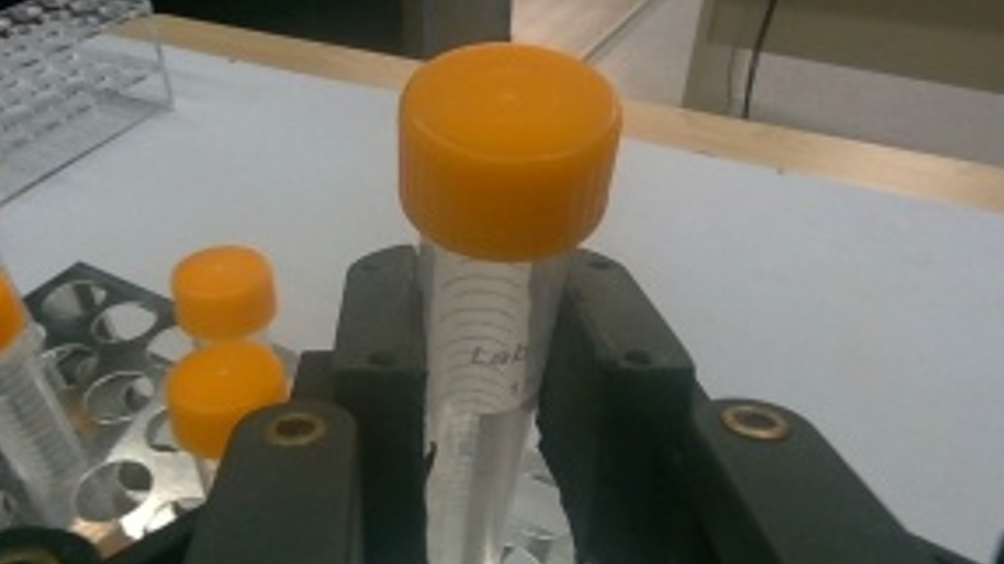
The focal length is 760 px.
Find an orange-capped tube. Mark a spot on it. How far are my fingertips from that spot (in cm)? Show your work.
Where the fingertips would meet: pixel (486, 362), depth: about 11.2 cm
Orange-capped tube: pixel (229, 380), depth: about 13.1 cm
Ahead = object depth - fingertip depth = 13.1 - 11.2 = 1.9 cm
Right of the fingertips: about -4.3 cm
Down from the fingertips: about 0.4 cm
Straight-line distance = sqrt(ahead^2 + right^2 + down^2) = sqrt(1.9^2 + (-4.3)^2 + 0.4^2) = 4.7 cm
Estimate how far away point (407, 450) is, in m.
0.079
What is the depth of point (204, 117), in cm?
50.9
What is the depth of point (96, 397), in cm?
20.9
